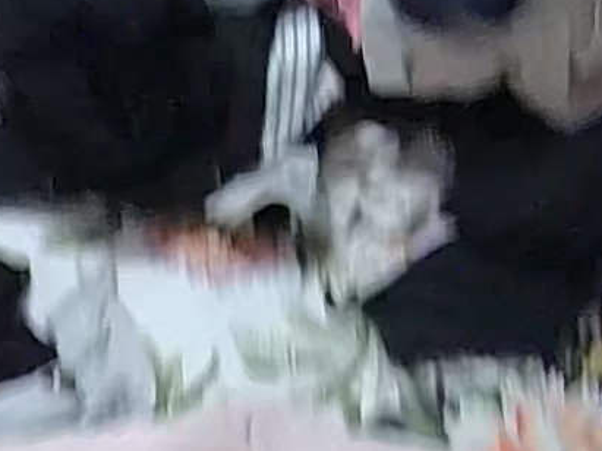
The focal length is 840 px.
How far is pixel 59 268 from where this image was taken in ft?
2.337

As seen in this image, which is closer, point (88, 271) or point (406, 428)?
point (406, 428)

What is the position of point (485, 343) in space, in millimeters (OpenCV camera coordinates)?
(152, 98, 684)

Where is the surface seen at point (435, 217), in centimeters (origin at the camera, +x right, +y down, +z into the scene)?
(11.9, -0.6, 73.8)

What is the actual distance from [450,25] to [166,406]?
1.221ft

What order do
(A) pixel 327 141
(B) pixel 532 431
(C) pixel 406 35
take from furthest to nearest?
(A) pixel 327 141 > (C) pixel 406 35 > (B) pixel 532 431

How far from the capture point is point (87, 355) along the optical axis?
651mm

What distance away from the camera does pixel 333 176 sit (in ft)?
2.513

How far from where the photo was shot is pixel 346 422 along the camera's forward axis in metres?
0.633

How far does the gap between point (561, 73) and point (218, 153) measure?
0.293 meters

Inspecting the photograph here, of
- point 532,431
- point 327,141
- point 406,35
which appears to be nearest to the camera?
point 532,431

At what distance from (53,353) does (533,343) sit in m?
0.376

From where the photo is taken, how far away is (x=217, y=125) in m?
0.747

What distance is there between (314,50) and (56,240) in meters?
0.276

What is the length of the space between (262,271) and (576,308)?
264mm

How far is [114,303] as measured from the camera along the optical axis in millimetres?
697

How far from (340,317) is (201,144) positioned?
0.646 ft

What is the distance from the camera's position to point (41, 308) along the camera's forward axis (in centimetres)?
68.5

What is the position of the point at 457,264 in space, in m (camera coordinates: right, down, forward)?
(0.135, 0.034, 0.719)

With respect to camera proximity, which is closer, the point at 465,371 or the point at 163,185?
the point at 465,371

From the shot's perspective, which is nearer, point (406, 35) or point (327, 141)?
point (406, 35)

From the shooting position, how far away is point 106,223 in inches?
29.36

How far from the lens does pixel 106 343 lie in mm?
666
